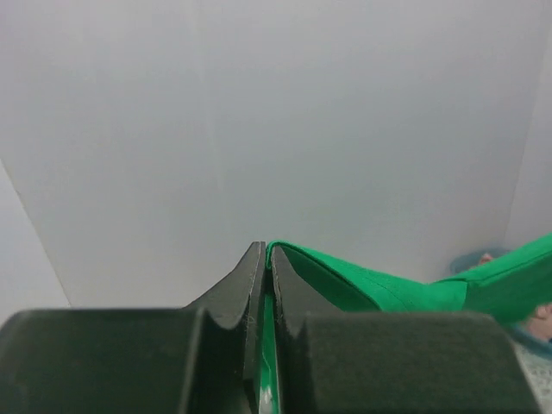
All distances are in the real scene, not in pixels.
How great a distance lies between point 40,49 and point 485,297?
0.711 m

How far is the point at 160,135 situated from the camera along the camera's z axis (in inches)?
26.32

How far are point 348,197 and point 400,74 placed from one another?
30.0cm

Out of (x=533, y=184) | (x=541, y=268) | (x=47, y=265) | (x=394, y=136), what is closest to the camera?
(x=541, y=268)

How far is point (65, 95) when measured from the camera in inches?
23.53

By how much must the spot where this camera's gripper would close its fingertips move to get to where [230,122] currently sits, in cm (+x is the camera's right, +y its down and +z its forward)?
(-7.7, -19.8, 54.3)

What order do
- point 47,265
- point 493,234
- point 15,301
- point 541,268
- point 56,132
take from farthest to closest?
1. point 493,234
2. point 47,265
3. point 56,132
4. point 15,301
5. point 541,268

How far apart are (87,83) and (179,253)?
39.0cm

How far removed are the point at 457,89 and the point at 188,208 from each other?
2.241 ft

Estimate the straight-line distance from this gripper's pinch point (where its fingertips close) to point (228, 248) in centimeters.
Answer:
66.5

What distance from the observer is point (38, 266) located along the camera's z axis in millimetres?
650

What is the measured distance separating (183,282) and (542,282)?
0.706 m

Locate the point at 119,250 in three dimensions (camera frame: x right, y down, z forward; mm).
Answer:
(-328, 88, 737)

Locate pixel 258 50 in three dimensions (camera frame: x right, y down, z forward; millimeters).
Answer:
(-21, -309, 651)

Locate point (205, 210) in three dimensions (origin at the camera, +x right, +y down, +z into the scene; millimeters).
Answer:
(-141, 0, 752)

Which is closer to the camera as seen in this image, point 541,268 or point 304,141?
point 541,268

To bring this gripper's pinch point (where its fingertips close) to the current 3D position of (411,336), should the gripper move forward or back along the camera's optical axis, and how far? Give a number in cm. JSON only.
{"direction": "back", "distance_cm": 11.7}

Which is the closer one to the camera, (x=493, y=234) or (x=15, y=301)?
(x=15, y=301)

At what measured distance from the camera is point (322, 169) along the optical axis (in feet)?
2.574

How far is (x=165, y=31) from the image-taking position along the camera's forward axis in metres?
0.597

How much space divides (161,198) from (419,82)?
629 millimetres

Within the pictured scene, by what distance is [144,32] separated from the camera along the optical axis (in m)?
0.590

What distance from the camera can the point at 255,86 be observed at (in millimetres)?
677

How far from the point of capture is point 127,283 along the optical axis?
0.771m

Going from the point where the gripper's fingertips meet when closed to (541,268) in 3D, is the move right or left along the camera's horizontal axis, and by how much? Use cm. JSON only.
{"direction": "right", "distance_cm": 19.0}

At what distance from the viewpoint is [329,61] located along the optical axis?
27.31 inches

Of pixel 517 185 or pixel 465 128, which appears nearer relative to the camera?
pixel 465 128
